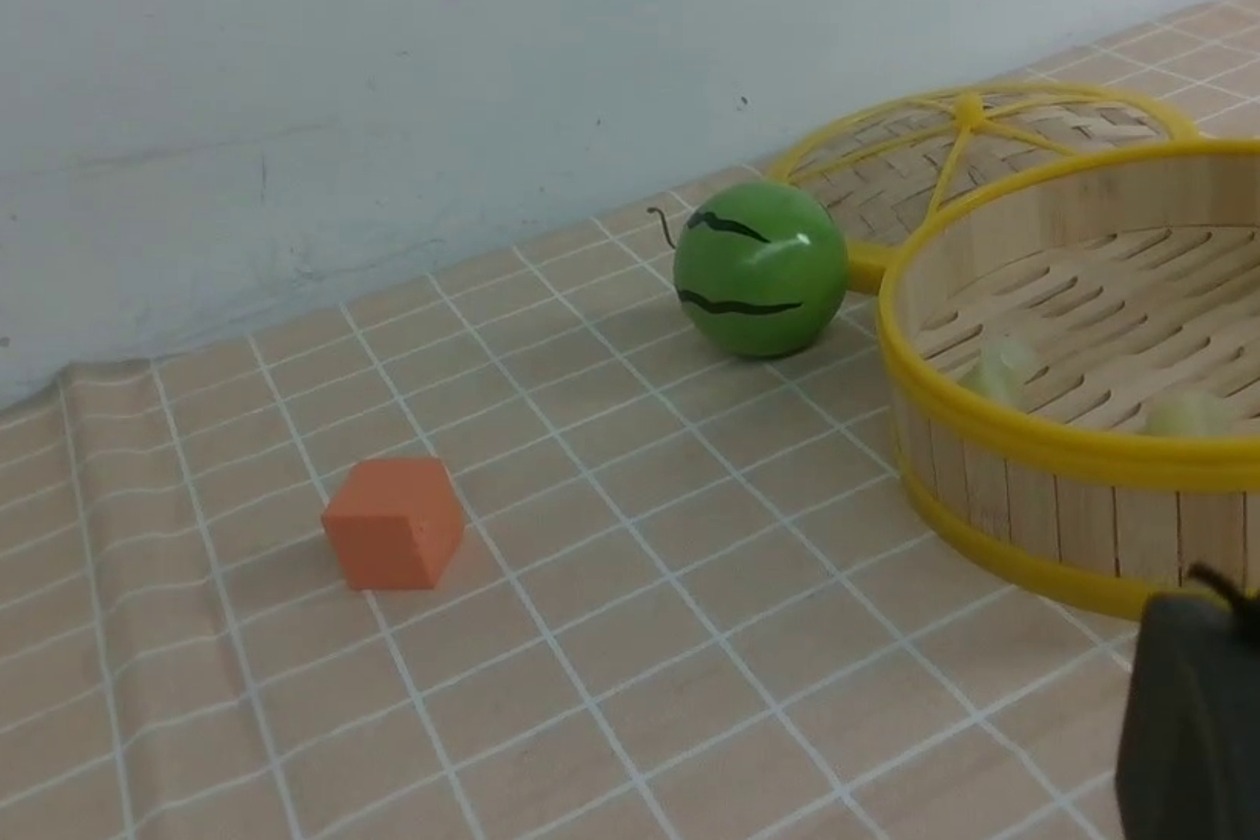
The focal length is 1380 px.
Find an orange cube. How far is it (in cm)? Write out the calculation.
Location: (393, 519)
Opposite edges: (323, 524), (462, 524)
Size in the image = 462 − 323 = 139 px
True size ≈ 5.2 cm
Depth = focal length × true size ÷ size in the image = 1380 × 5.2 ÷ 139 = 51.6 cm
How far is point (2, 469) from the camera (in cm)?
65.2
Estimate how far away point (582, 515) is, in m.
0.54
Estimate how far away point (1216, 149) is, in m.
0.56
